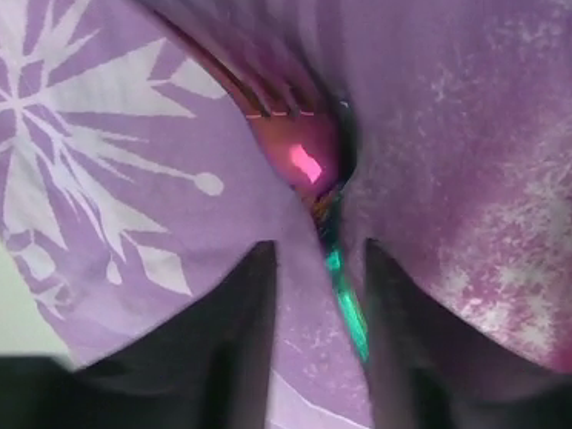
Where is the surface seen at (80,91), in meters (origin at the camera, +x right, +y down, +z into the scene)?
(-0.051, -0.031, 0.150)

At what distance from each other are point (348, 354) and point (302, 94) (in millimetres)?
84

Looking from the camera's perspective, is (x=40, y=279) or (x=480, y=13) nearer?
(x=480, y=13)

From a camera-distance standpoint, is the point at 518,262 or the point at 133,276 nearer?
the point at 518,262

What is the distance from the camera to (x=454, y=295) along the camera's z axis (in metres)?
0.150

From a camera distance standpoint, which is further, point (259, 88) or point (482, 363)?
point (259, 88)

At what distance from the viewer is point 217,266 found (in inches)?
6.78

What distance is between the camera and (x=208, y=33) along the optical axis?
0.422 feet

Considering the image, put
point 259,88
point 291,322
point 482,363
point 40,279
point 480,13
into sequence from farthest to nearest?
point 40,279
point 291,322
point 259,88
point 480,13
point 482,363

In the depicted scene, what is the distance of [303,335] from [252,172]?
0.186 ft

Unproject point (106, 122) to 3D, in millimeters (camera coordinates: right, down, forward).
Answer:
(-45, -23, 153)

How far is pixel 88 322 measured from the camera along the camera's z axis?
0.210 m

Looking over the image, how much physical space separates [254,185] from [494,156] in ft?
0.191

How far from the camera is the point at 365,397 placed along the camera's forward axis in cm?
18.8

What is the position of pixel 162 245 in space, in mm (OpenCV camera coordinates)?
(-35, 9, 174)

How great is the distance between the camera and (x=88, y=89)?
14.9 cm

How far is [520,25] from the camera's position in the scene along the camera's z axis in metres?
0.107

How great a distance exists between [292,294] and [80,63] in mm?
82

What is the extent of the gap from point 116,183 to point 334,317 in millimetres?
71

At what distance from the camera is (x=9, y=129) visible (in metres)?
0.166

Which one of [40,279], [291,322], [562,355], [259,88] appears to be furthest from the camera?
[40,279]

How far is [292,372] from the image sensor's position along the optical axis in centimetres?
19.1
